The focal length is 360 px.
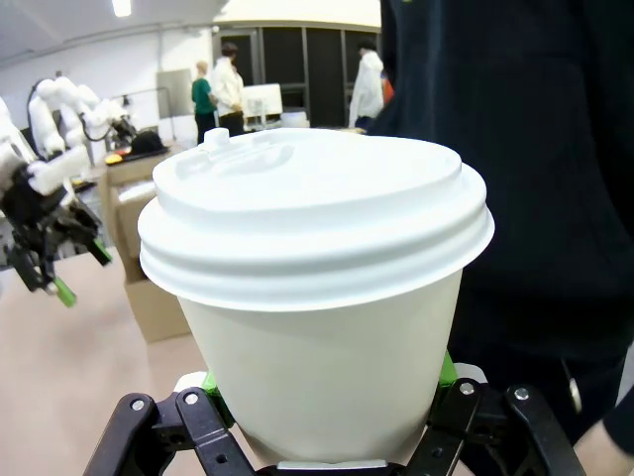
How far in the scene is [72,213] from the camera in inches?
16.10

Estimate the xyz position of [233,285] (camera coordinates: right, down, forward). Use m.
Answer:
(-0.015, 0.007, 0.061)

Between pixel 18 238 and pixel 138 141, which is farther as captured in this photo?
pixel 138 141

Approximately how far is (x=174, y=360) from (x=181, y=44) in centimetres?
603.4

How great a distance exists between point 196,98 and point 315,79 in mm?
2688

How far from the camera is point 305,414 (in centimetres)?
8.0

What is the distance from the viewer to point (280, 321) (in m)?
0.066

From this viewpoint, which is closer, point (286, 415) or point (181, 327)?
point (286, 415)

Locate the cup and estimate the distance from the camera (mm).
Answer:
(317, 298), 59 mm

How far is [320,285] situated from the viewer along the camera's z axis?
0.059 m

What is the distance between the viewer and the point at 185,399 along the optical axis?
0.097m

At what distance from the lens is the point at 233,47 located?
3666mm

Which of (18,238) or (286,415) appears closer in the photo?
(286,415)

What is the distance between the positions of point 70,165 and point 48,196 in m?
0.056

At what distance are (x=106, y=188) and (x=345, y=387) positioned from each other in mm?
442

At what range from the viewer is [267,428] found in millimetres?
89

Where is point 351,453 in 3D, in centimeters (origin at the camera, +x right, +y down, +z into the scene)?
(1.0, 5.8, 9.0)

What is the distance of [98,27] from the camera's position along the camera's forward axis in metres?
3.797
